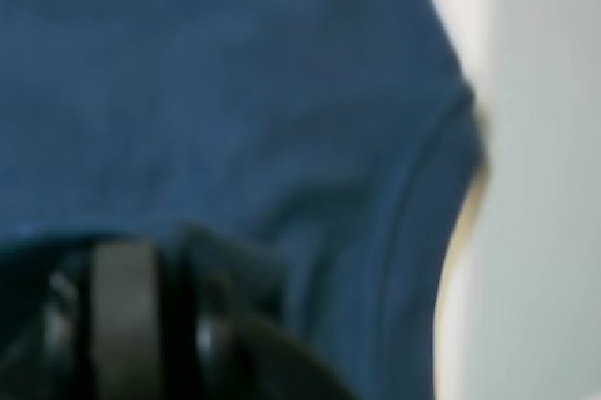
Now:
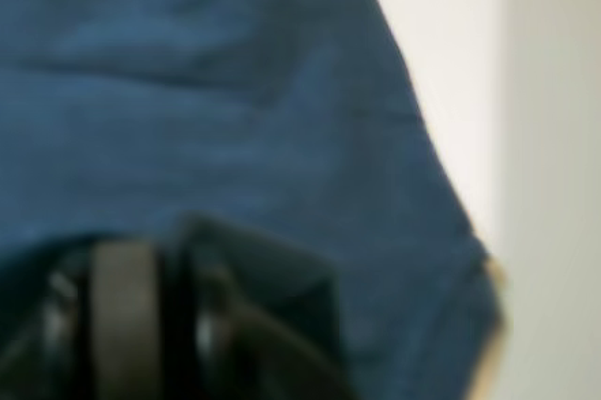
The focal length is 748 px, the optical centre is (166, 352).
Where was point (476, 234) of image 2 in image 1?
[463, 71]
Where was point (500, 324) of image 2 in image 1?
[482, 167]
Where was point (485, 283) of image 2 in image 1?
[470, 126]
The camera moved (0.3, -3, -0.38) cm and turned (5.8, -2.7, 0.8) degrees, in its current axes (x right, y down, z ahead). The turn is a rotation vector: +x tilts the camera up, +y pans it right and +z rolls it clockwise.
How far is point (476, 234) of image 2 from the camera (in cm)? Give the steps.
Match in image 1: (463, 71)
Lens distortion: small
Corrected for the turn = (463, 71) rotated by (-5.8, 2.7, -0.8) degrees = (491, 146)
Shift in y = 146 - 234 = -88 px
Pixels from centre = 146 - 352 = -206 px
Depth = (focal length * move down - pixels from centre * move ahead) / shift = (748 * (-3) - (-206) * (-0.38)) / (-88) = (-2244 - 78.28) / (-88) = -2322.28 / (-88) = 26.4 cm
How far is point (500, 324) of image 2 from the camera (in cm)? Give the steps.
Match in image 1: (482, 167)
Lens distortion: small
Corrected for the turn = (482, 167) rotated by (-5.8, 2.7, -0.8) degrees = (515, 238)
Shift in y = 238 - 324 = -86 px
Pixels from centre = 238 - 352 = -114 px
Depth = (focal length * move down - pixels from centre * move ahead) / shift = (748 * (-3) - (-114) * (-0.38)) / (-86) = (-2244 - 43.32) / (-86) = -2287.32 / (-86) = 26.6 cm
